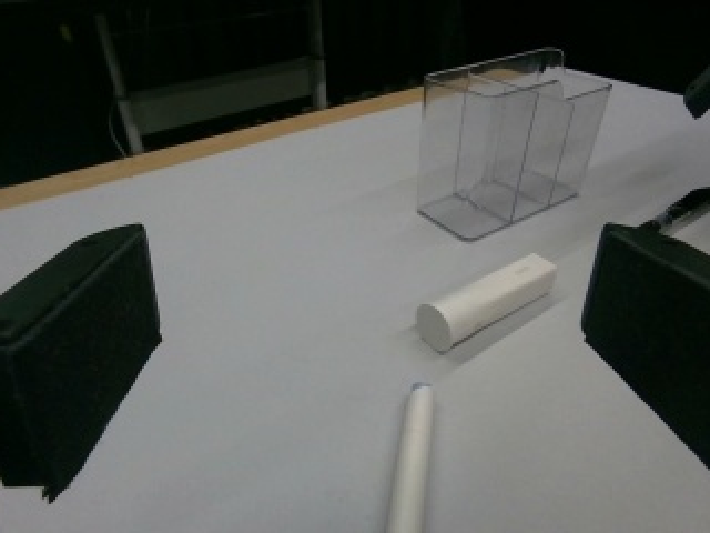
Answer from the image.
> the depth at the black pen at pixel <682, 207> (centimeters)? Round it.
35 centimeters
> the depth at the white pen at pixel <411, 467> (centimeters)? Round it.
19 centimeters
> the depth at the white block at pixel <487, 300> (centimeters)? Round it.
26 centimeters
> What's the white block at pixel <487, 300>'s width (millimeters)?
25 millimeters
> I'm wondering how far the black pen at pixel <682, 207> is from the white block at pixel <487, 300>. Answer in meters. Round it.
0.20 meters
